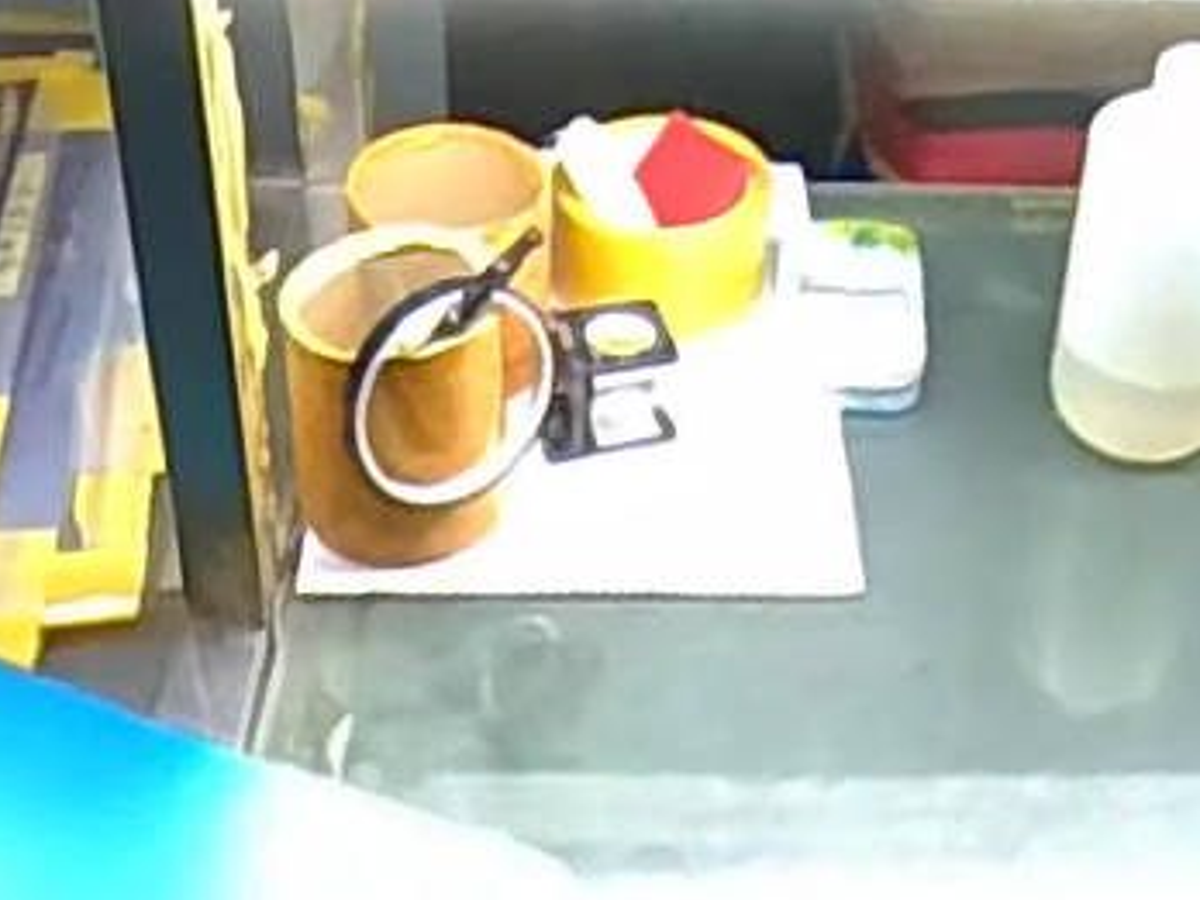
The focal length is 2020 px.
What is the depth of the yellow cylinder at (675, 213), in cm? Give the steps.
Edges: (677, 111), (677, 340)
Real size ≈ 10.1 cm
Size in the image = 340 - 111 = 229 px
Distance from the camera = focal length · real size / size in the image = 2020 · 10.1 / 229 = 89.1 cm
